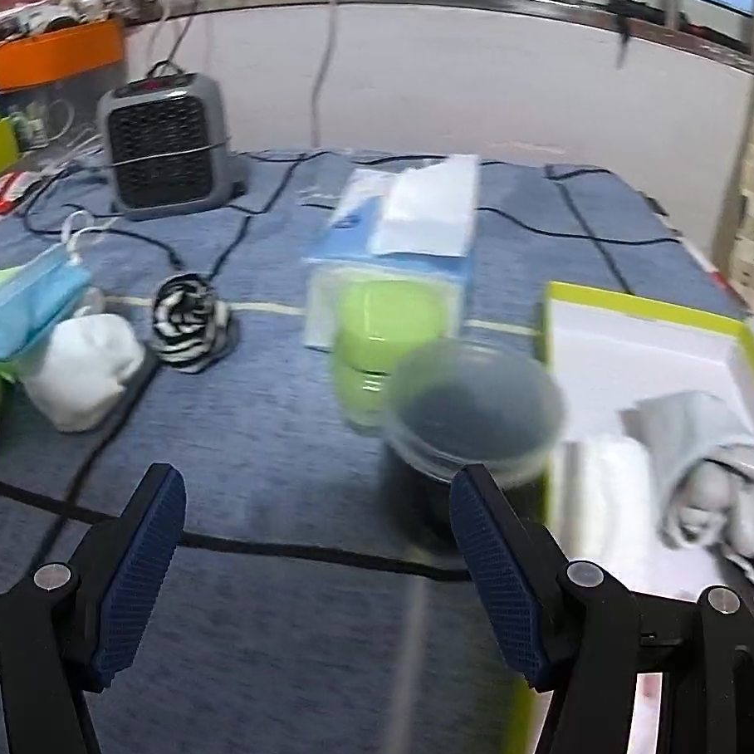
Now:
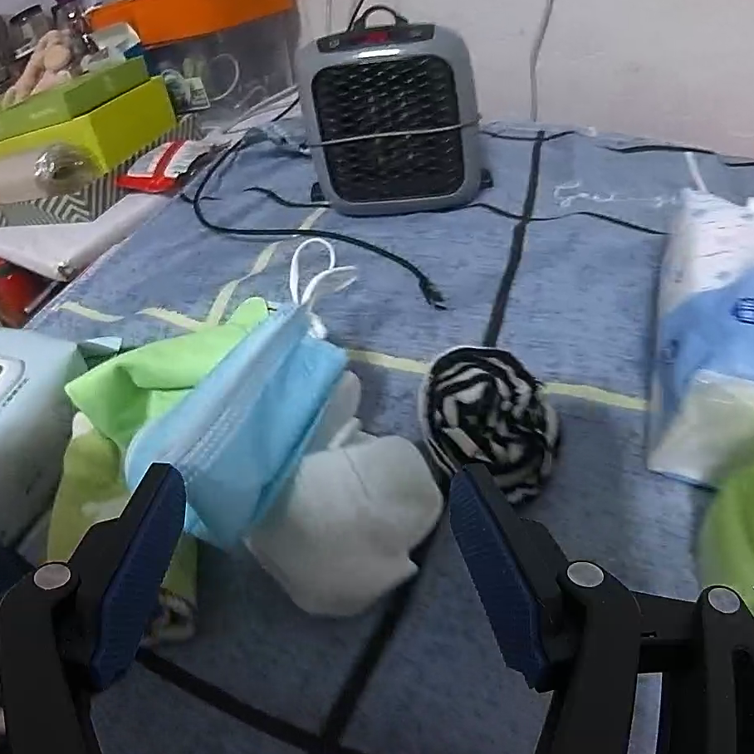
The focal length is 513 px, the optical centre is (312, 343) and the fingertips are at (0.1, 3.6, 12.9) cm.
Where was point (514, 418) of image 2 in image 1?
[195, 308]
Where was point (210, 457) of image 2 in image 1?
[1, 304]
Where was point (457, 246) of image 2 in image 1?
[202, 232]
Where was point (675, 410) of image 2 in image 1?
[304, 294]
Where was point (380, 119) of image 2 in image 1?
[154, 145]
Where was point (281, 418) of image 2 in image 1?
[45, 299]
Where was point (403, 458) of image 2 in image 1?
[117, 324]
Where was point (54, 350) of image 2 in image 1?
out of view
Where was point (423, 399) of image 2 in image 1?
[150, 313]
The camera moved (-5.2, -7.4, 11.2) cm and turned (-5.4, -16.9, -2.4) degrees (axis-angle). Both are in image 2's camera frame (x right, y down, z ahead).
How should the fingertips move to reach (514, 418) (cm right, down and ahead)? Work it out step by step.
Same point in image 1: (195, 308)
Lens distortion: too large to triangulate
Depth by eye ≈ 17.2 cm
Right of the camera ≈ 7.2 cm
Down from the camera ≈ 2.7 cm
From the fingertips = (right, down, depth) − fingertips = (7.2, 2.7, 17.2) − (0.1, 3.6, 12.9) = (7.1, -0.9, 4.3) cm
If I closed now, would that point be between the fingertips? no
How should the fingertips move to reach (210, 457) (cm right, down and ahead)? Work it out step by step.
Same point in image 1: (1, 304)
Lens distortion: noticeable, but triangulation still works here
Without the rotation = (1, 304) rotated by (5.4, 16.9, 2.4) degrees = (181, 253)
Shift in y = 253 − 457 = -204 px
Pixels from centre = 253 − 343 = -90 px
Depth = (focal length × move down − pixels from centre × move ahead) ÷ shift = (513 × (-7.4) − (-90) × 11.2) ÷ (-204) = (-3796.2 − (-1008)) ÷ (-204) = -2788.2 ÷ (-204) = 13.7 cm
Right of the camera = (x − centre x) × depth ÷ focal length = (210 − 312) × 13.7 ÷ 513 = -2.7 cm
Down from the camera = (y − centre y) × depth ÷ focal length = (457 − 343) × 13.7 ÷ 513 = 3.0 cm
From the fingertips = (right, down, depth) − fingertips = (-2.7, 3.0, 13.7) − (0.1, 3.6, 12.9) = (-2.8, -0.6, 0.8) cm
If I closed now, would that point be between the fingertips? maybe
